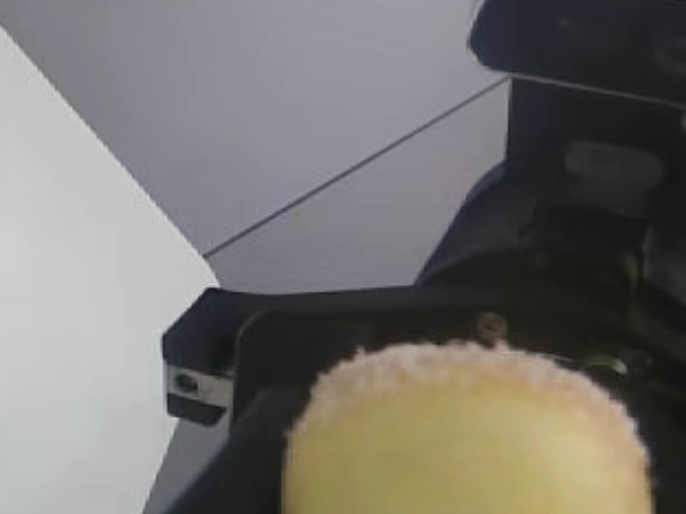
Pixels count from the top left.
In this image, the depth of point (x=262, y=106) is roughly 88.9cm.
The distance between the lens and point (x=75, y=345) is 59.5cm.
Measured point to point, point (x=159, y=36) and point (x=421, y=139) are 22.4cm apart.
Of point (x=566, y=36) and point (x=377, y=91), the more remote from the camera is point (x=377, y=91).
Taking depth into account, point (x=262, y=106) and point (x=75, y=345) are 34.8cm apart.
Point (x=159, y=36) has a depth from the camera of 85.5cm.
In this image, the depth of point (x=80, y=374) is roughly 58.8cm.
